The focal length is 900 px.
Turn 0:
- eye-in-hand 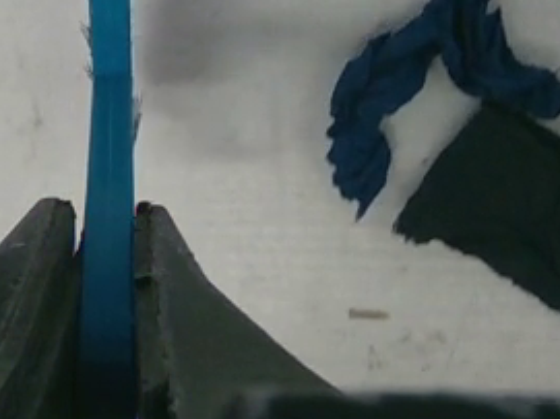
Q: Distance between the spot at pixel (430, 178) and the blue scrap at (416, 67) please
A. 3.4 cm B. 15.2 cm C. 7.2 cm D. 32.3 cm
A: A
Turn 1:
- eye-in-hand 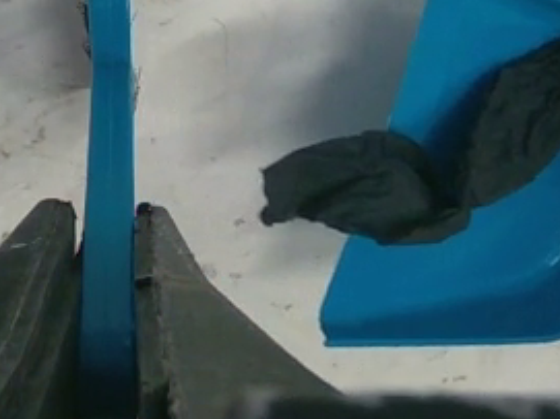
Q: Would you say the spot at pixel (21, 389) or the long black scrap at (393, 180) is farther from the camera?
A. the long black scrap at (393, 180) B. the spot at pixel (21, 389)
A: A
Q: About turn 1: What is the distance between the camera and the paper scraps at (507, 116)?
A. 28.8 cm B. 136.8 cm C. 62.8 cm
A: A
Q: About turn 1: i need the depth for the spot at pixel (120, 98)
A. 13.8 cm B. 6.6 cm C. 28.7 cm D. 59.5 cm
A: A
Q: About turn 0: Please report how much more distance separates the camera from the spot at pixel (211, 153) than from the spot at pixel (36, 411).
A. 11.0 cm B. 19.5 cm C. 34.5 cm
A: B
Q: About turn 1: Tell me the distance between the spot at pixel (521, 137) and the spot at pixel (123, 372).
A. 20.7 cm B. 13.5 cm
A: A
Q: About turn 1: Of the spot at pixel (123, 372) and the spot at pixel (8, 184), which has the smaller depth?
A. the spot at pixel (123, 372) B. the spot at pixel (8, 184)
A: A
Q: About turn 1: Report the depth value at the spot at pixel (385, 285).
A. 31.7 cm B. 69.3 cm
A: A
